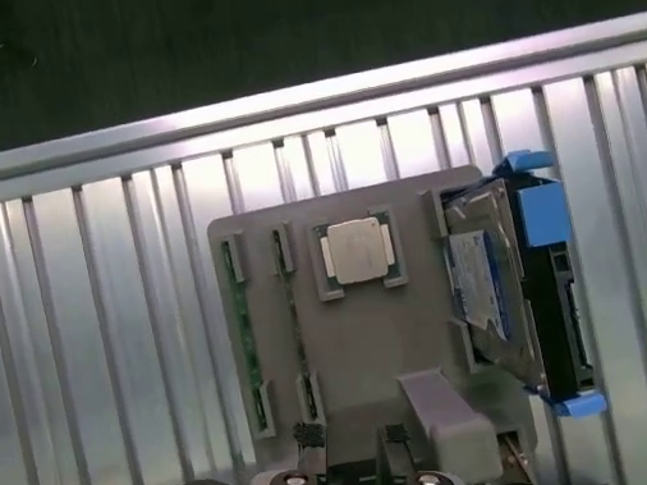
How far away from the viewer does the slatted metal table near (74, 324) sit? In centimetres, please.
38.4 cm.

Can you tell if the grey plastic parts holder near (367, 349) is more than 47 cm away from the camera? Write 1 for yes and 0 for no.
0

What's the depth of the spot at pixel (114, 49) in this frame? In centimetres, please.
126.8 cm.

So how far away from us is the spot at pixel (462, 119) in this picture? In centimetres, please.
38.3 cm.

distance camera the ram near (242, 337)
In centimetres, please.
34.8 cm.

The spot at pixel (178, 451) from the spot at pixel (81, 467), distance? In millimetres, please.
77 mm.

